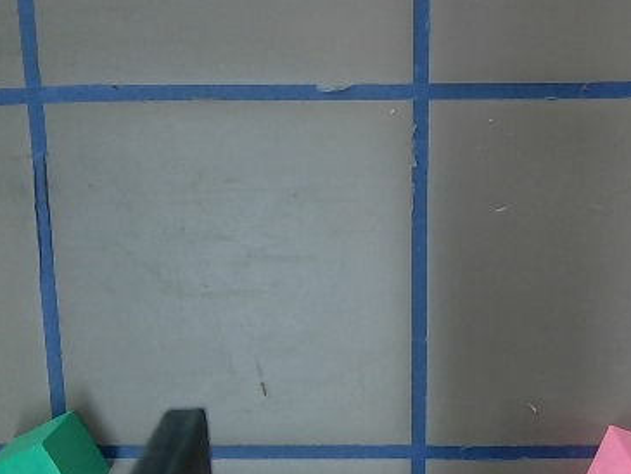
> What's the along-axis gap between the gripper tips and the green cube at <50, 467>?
29.0 centimetres
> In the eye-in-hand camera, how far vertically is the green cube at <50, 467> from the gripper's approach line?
down: 16.9 centimetres
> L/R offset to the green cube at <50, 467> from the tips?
left: 22.2 centimetres
